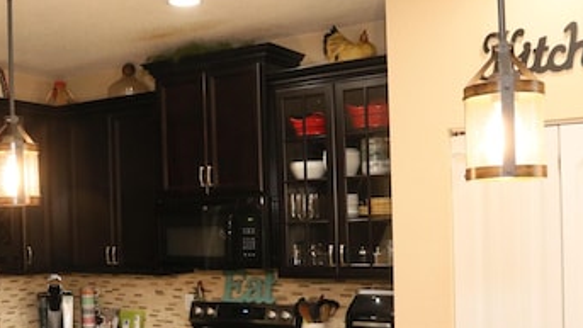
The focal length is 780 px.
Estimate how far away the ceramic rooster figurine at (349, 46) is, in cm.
378.9
